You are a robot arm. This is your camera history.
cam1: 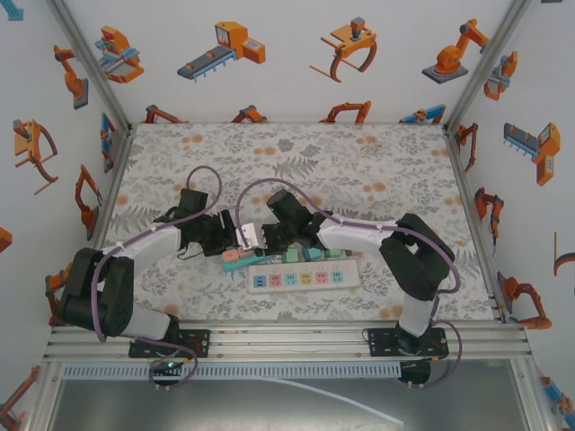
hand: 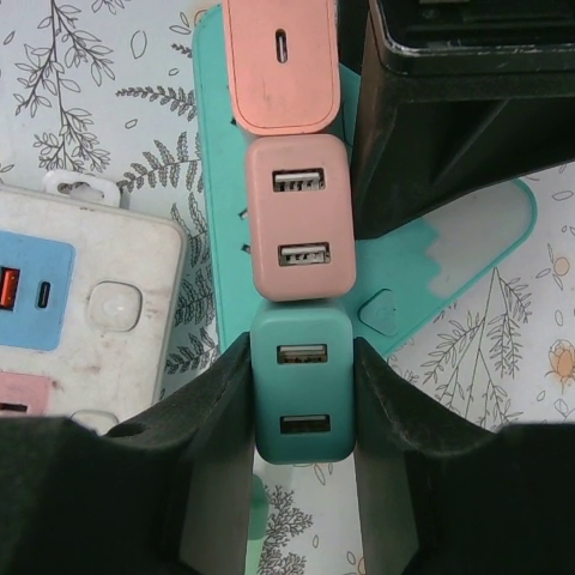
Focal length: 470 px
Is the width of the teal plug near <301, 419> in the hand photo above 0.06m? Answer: No
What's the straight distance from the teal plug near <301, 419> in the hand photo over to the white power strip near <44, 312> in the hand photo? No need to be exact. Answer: About 0.09m
